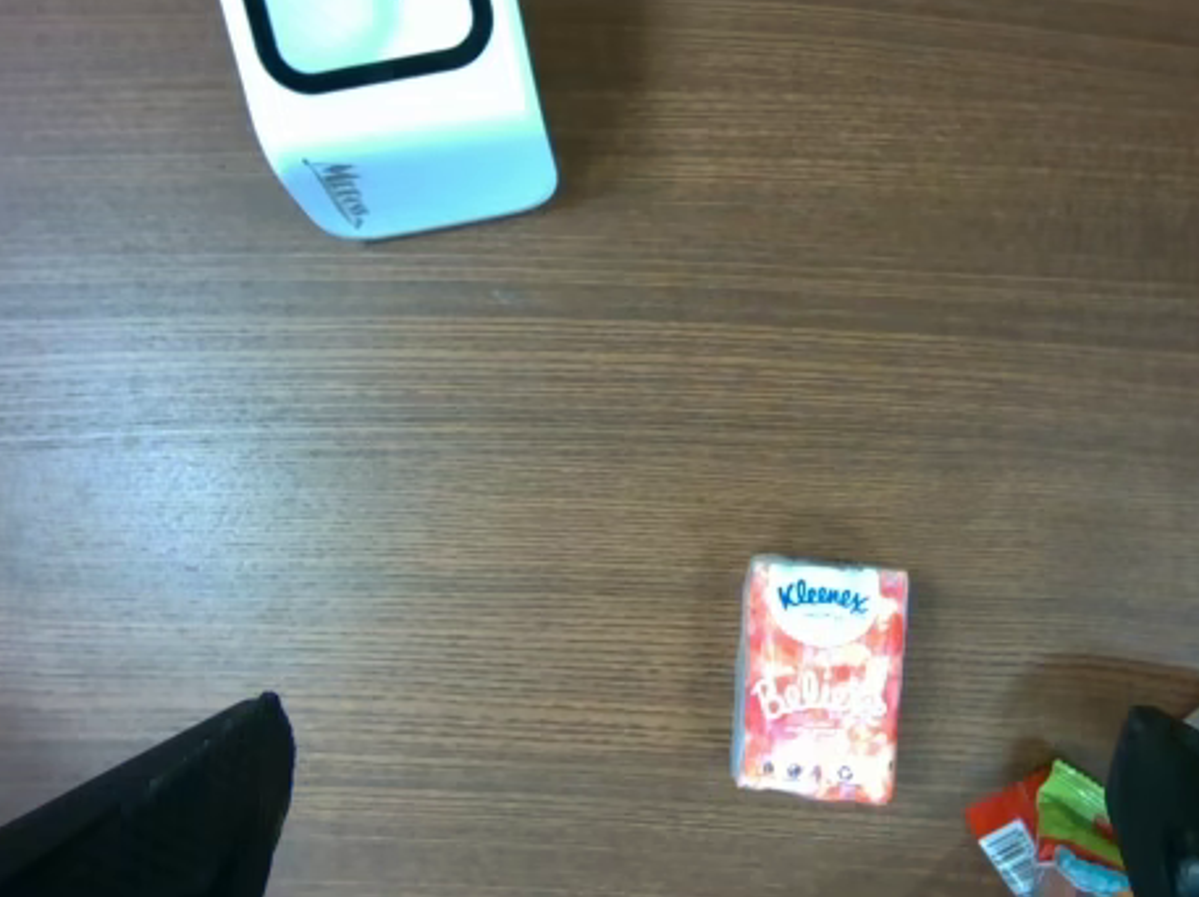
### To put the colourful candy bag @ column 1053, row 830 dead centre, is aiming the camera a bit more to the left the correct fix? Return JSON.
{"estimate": "no"}

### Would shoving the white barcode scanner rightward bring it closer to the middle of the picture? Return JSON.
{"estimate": "yes"}

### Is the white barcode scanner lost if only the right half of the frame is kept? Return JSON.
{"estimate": "yes"}

